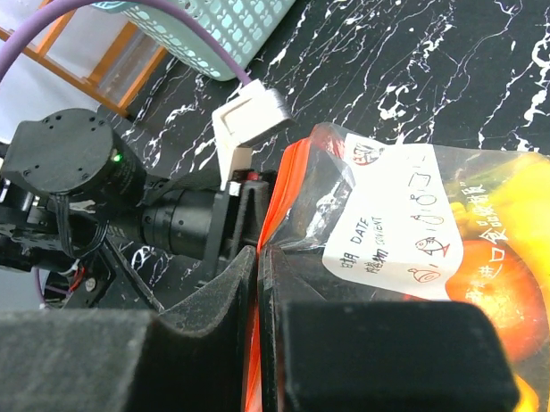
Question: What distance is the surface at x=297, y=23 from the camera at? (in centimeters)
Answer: 47.4 centimeters

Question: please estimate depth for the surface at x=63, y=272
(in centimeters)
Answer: 51.6 centimeters

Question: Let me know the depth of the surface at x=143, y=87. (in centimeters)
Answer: 63.0 centimeters

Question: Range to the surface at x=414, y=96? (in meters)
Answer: 0.342 meters

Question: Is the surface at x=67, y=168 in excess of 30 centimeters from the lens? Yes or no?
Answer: No

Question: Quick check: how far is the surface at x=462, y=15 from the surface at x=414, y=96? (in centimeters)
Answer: 9.7 centimeters

